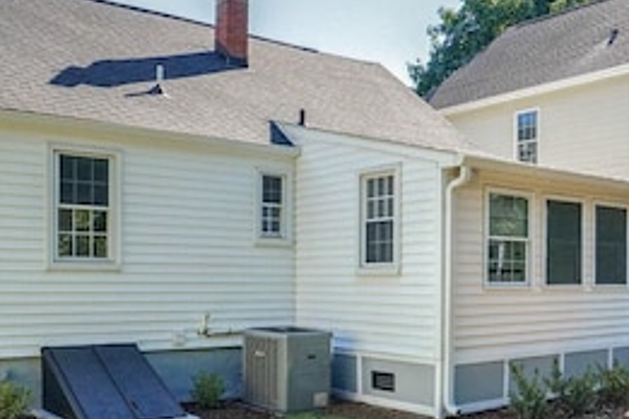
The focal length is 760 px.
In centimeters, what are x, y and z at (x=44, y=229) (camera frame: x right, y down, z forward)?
(-331, 26, 943)

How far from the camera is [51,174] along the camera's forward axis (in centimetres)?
955

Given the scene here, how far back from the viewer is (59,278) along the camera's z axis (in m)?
9.53

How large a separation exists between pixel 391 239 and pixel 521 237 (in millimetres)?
1728

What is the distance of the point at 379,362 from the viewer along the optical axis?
32.3 ft

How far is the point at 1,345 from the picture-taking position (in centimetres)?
904

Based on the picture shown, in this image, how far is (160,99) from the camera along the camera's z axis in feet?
36.6

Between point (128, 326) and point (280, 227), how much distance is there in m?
2.80

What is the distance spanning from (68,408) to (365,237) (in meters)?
4.22

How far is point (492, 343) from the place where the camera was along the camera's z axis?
947 centimetres

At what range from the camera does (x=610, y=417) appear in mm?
8844

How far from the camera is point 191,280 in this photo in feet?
34.8

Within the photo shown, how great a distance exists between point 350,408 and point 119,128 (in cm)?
469

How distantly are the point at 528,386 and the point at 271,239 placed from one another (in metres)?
4.49

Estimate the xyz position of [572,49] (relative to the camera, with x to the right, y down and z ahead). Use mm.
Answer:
(6533, -4040, 18883)

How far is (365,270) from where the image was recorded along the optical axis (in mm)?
10047

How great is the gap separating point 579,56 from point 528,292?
10402 millimetres

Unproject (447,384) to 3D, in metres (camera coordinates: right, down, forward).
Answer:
(1.58, 2.08, 8.90)
